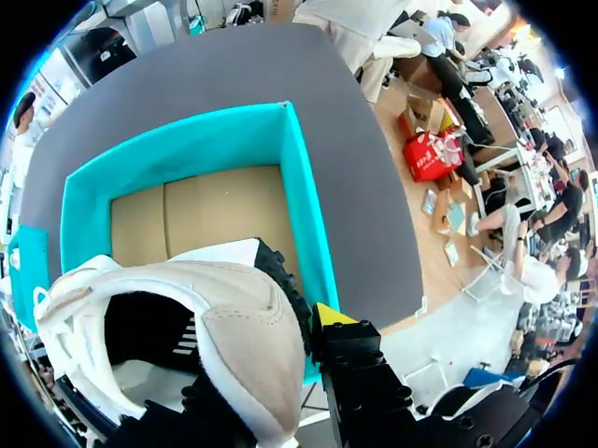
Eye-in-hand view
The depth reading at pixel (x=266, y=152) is 27.9cm.
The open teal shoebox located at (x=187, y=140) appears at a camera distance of 20.2cm.
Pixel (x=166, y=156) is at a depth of 21.7cm.
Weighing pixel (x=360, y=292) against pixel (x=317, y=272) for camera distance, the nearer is pixel (x=317, y=272).
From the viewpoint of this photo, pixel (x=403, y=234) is 34.3cm away.
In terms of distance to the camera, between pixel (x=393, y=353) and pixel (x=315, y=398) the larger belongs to pixel (x=393, y=353).
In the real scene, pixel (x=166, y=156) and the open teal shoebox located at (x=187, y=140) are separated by 4.7cm, point to point.
